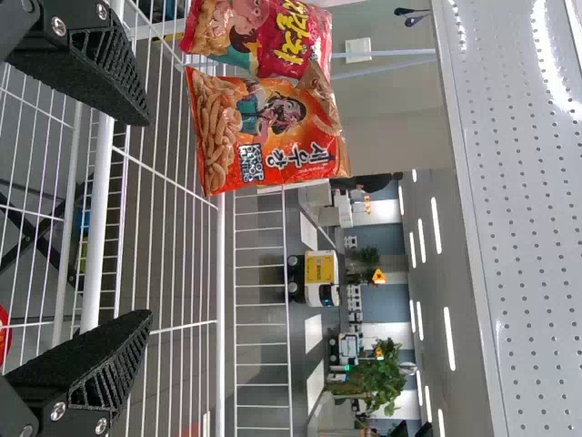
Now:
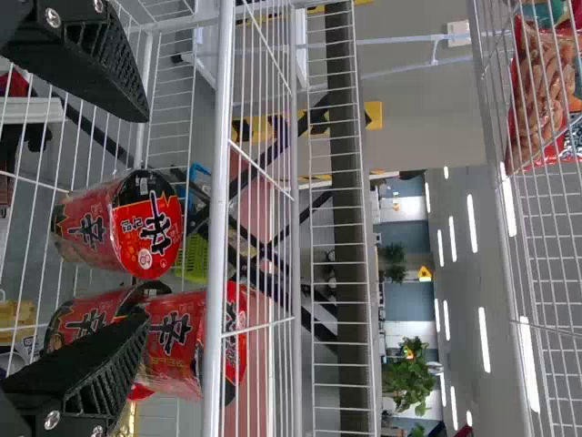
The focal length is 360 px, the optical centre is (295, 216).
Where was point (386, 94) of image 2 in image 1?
[356, 99]
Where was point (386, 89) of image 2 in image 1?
[356, 94]
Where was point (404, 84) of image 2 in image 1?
[373, 89]
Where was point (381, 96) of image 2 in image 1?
[351, 100]
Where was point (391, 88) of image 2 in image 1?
[361, 93]
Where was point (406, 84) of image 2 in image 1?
[375, 89]
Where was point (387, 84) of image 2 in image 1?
[357, 89]
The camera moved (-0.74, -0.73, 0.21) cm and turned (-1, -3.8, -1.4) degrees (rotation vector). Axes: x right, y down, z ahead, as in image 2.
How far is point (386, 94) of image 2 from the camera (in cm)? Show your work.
Same point in image 1: (356, 99)
Lens distortion: small
With the camera's turn undone = (356, 99) rotated by (1, 3.8, 1.4) degrees = (384, 92)
Parallax in x = 384 − 386 = -2 px, too small to triangulate
Depth by eye ≈ 160.2 cm
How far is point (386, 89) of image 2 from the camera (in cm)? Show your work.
Same point in image 1: (356, 94)
Lens distortion: small
With the camera's turn undone = (356, 94) rotated by (1, 3.8, 1.4) degrees = (384, 87)
Parallax in x = 384 − 386 = -2 px, too small to triangulate
Depth by eye ≈ 160.4 cm
